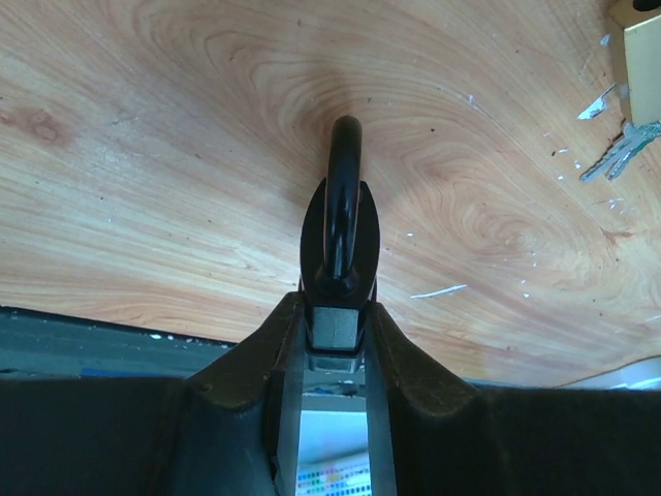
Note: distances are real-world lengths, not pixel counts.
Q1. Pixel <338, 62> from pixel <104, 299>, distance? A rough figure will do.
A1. 0.16 m.

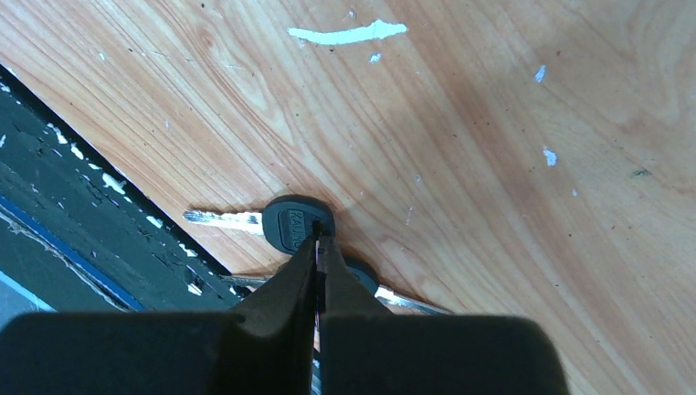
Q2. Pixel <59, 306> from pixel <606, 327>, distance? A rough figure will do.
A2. 0.28 m.

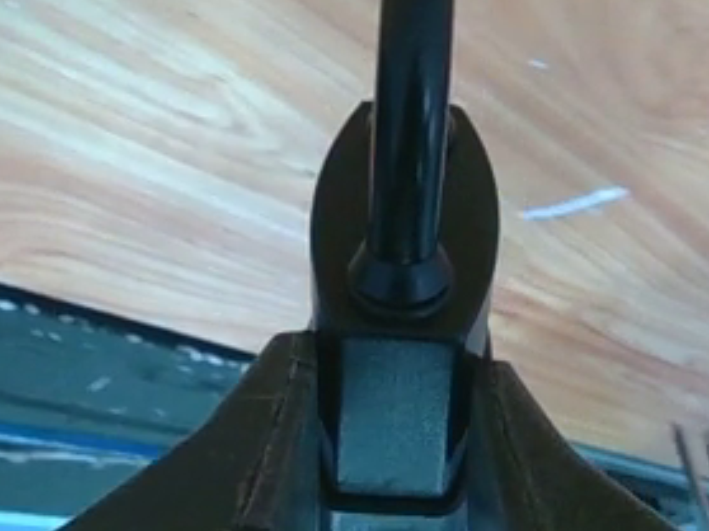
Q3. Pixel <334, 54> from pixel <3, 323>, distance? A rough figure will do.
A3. 0.13 m.

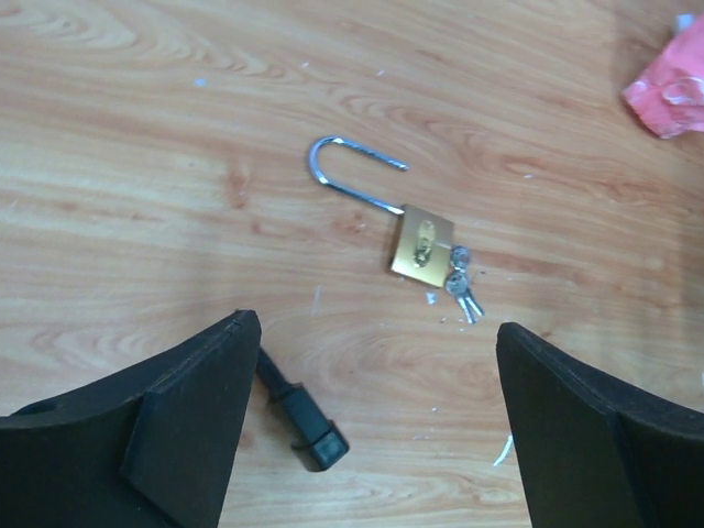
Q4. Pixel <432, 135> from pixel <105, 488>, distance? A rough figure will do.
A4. 0.38 m.

